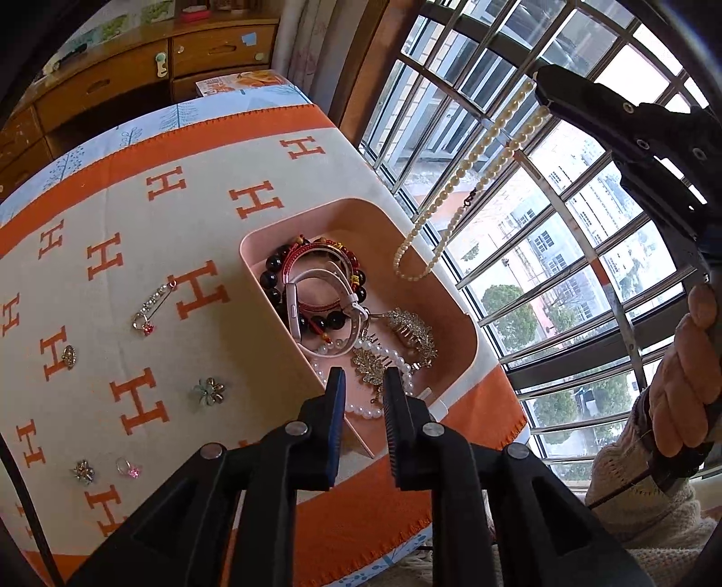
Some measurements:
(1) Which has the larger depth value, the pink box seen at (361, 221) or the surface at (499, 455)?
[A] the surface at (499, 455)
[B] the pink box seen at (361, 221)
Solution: B
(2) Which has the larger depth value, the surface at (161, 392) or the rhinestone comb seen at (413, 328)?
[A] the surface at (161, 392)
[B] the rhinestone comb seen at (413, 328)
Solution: B
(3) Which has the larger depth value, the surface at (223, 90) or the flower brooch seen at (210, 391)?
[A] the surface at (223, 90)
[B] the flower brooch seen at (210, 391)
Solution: A
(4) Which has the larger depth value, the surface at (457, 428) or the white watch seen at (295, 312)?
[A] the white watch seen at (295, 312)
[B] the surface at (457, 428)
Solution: B
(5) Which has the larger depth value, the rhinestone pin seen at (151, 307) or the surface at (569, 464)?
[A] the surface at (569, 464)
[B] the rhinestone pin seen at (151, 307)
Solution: A
